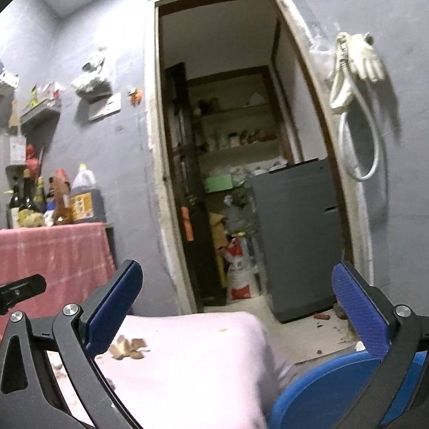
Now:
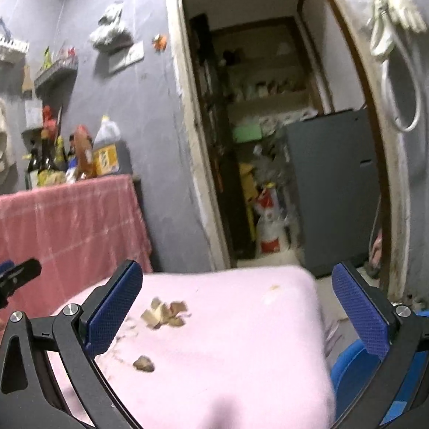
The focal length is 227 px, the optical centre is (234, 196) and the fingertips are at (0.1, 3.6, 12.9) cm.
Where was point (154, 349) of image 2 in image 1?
[116, 375]
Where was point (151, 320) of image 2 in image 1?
[115, 353]
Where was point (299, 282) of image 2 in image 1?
[247, 327]
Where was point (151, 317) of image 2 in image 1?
[115, 350]
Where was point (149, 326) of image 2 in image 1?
[113, 357]
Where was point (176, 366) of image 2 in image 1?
[134, 388]
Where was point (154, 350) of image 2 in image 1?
[116, 376]
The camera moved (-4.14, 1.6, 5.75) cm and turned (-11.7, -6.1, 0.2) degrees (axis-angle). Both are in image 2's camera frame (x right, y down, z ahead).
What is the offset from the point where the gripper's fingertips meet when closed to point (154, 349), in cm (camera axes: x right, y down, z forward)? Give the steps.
Match in image 1: (116, 375)
Lens distortion: too large to triangulate
Estimated depth ≈ 21.2 cm
Right of the camera ≈ -9.5 cm
Down from the camera ≈ 18.2 cm
From the fingertips = (right, down, depth) - fingertips = (-9.5, 18.2, 21.2) - (0.1, 3.6, 12.9) = (-9.6, 14.6, 8.3) cm
Is that point where the fingertips would close? no
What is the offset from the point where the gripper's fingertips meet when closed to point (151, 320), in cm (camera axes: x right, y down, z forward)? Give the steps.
Match in image 1: (115, 353)
Lens distortion: too large to triangulate
Estimated depth ≈ 26.7 cm
Right of the camera ≈ -11.6 cm
Down from the camera ≈ 17.4 cm
From the fingertips = (right, down, depth) - fingertips = (-11.6, 17.4, 26.7) - (0.1, 3.6, 12.9) = (-11.7, 13.8, 13.8) cm
Is that point where the fingertips would close? no
